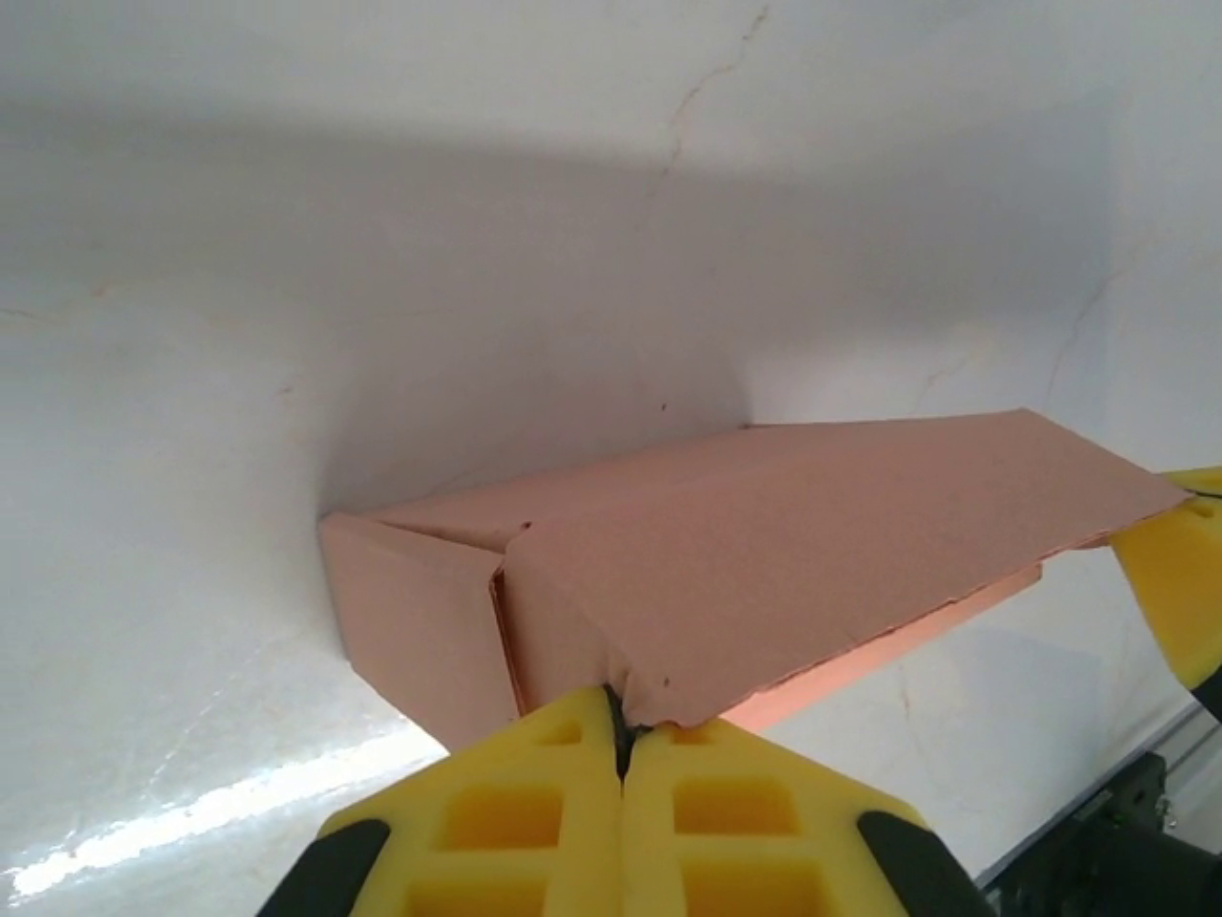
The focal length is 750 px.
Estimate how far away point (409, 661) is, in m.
0.152
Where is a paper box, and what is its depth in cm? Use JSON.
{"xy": [739, 572], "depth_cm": 11.0}
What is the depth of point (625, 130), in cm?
22.9
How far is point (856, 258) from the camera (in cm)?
29.5
